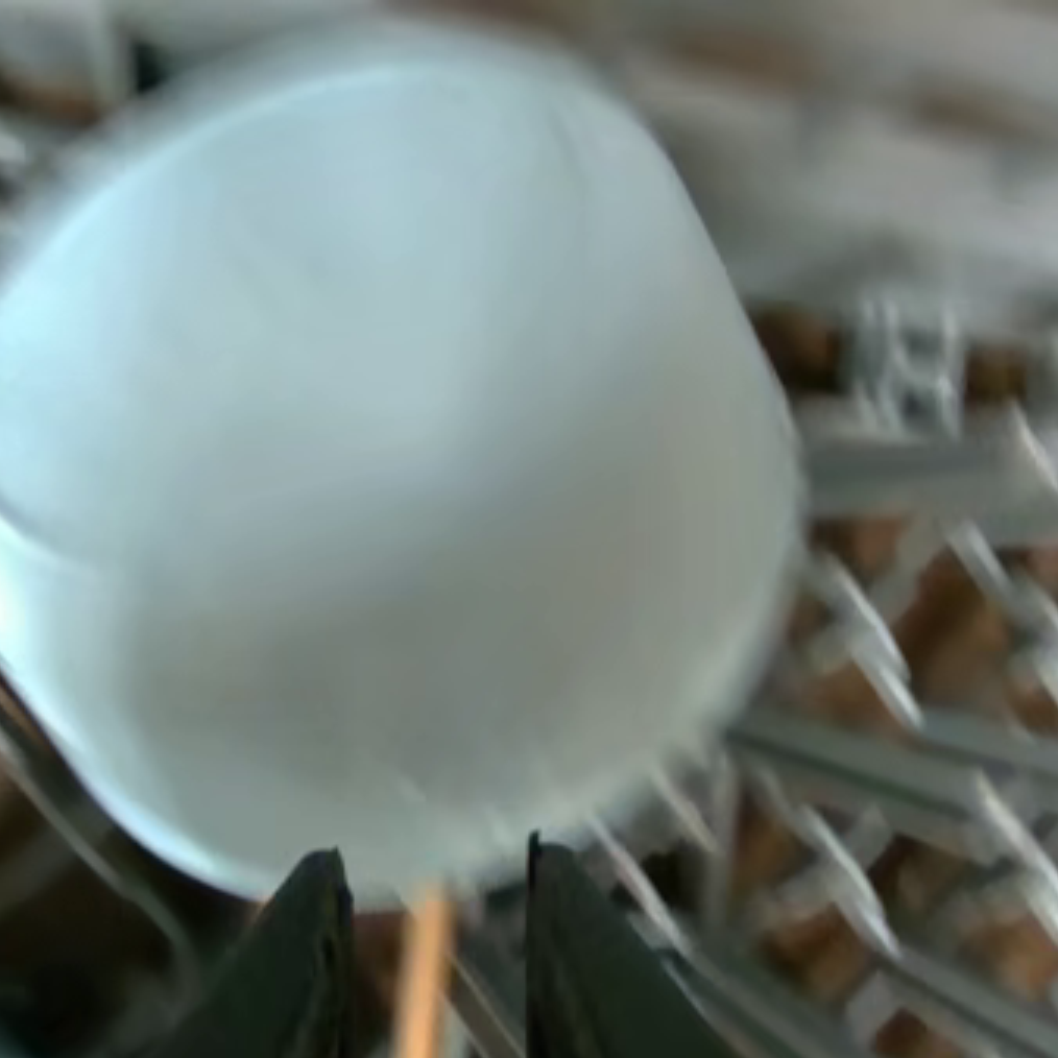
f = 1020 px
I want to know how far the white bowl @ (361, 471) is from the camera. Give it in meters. About 0.12 m
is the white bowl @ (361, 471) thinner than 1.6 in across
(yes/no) No
